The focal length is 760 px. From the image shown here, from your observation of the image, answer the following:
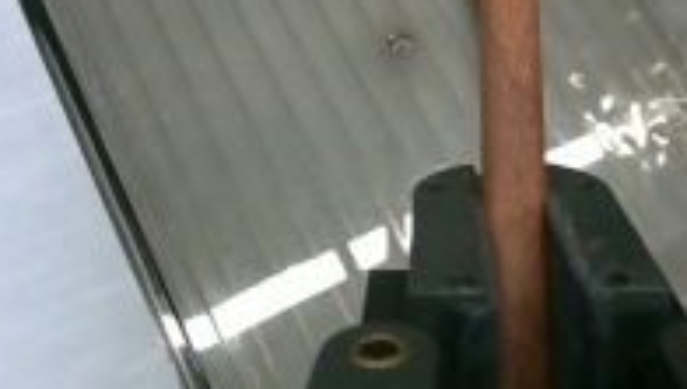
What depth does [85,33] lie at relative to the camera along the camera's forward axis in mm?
209

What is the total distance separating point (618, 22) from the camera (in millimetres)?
213

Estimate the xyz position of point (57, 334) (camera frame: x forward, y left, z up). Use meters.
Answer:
(0.184, 0.064, -0.032)

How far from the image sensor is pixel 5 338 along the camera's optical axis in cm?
18.3

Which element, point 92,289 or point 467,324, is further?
point 92,289

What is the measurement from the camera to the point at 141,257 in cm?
19.0

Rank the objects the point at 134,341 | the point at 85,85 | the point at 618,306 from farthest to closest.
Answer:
the point at 85,85 → the point at 134,341 → the point at 618,306

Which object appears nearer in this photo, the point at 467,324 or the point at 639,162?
the point at 467,324

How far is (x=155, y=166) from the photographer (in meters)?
0.20

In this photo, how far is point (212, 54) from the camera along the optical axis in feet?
0.68

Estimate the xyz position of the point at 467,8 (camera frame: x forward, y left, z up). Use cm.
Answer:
(21.4, -3.6, 5.3)

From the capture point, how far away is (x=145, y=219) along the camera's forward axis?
0.19 meters

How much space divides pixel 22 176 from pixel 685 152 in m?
0.17

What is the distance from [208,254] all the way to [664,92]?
131mm

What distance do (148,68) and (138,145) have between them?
22 mm

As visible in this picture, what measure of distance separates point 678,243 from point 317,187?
3.74 inches

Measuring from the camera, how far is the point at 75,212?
194mm

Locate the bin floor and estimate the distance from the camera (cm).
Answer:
[222, 19], 21.1 cm
